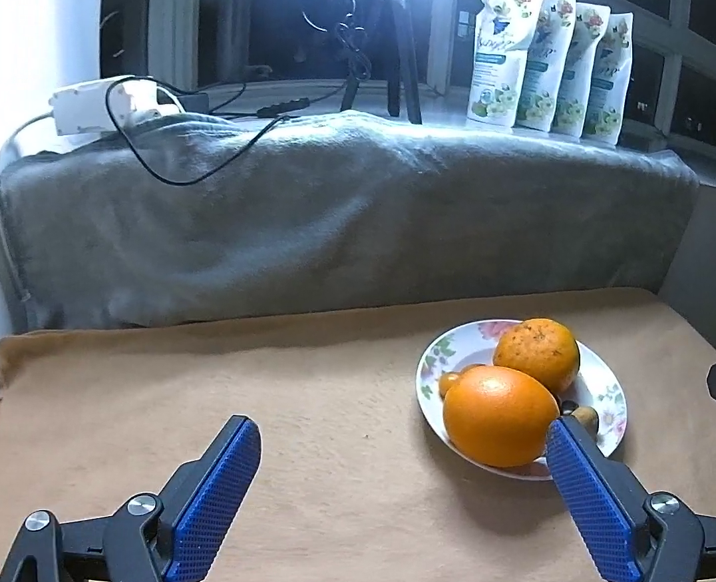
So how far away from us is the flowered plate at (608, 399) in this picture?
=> 29.3cm
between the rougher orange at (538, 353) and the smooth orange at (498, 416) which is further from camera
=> The rougher orange
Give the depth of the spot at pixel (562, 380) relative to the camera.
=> 29.6cm
